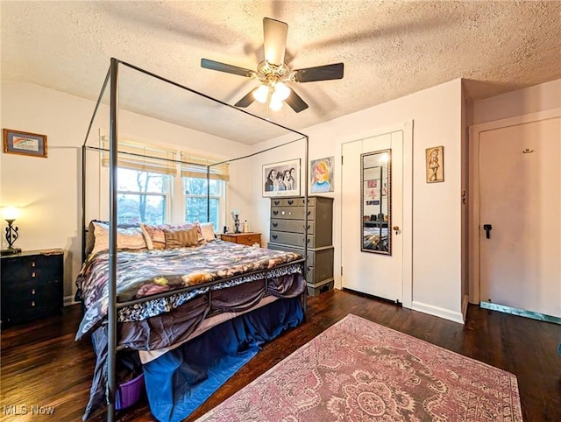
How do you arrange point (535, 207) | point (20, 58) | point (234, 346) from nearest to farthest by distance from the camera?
1. point (234, 346)
2. point (20, 58)
3. point (535, 207)

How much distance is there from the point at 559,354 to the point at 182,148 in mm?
5106

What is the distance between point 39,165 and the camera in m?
2.86

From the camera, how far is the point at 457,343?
7.11ft

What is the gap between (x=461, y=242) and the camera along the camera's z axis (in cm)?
265

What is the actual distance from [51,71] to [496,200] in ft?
17.9

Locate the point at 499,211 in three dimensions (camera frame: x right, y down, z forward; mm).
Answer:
(2804, 6, 2996)

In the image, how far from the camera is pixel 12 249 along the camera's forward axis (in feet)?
8.55

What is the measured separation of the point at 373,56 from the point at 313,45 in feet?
2.05

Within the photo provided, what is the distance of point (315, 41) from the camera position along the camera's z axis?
2037 millimetres

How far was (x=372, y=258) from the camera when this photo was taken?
11.2ft

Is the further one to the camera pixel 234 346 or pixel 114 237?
pixel 234 346

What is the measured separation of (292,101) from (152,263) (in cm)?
208

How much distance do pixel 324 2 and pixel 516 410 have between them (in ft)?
9.59

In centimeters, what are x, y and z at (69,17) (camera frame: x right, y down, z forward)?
(-164, -150, 181)

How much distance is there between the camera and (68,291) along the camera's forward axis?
302 cm

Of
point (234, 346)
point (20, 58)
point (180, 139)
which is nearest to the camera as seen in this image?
point (234, 346)

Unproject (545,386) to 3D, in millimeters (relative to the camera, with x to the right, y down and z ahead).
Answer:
(1844, 1222, 1625)

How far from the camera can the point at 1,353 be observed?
195 centimetres

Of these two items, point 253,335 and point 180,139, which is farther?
point 180,139

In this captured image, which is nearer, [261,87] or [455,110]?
[261,87]

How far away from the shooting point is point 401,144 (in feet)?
10.2

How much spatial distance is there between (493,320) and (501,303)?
0.48m
